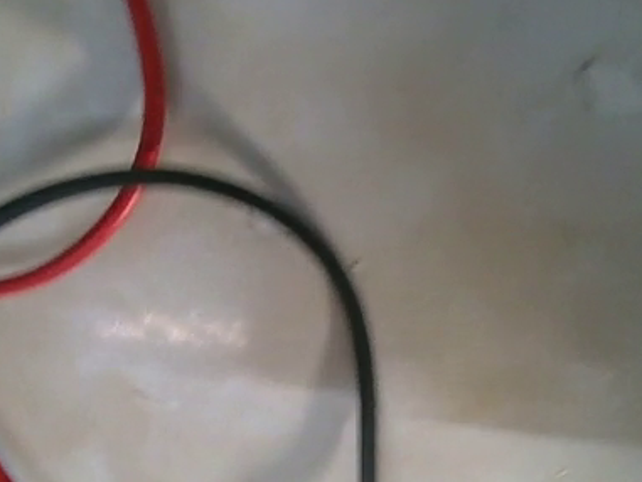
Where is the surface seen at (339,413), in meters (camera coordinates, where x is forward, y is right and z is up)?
(0.113, 0.003, -0.030)

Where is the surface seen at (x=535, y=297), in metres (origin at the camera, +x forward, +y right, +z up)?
(0.100, 0.032, -0.009)

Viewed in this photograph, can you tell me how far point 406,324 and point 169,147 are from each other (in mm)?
46

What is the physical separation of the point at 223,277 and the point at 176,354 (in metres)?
0.02

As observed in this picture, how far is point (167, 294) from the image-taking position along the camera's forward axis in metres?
0.11

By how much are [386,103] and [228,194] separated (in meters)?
0.03

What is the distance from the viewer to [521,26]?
8.9 cm

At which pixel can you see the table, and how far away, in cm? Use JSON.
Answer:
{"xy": [578, 219], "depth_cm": 9.6}

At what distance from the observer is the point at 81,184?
0.11 m

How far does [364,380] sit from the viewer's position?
0.11 metres

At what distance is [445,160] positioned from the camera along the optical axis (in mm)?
97

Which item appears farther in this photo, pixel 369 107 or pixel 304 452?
pixel 304 452

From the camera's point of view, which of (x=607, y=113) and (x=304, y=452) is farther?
(x=304, y=452)

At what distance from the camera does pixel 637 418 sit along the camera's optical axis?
103mm

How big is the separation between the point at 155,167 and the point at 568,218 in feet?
0.20

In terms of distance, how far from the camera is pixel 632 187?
3.66 inches

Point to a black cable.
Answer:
[361,371]

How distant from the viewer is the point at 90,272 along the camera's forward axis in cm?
11.3

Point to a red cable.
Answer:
(147, 86)
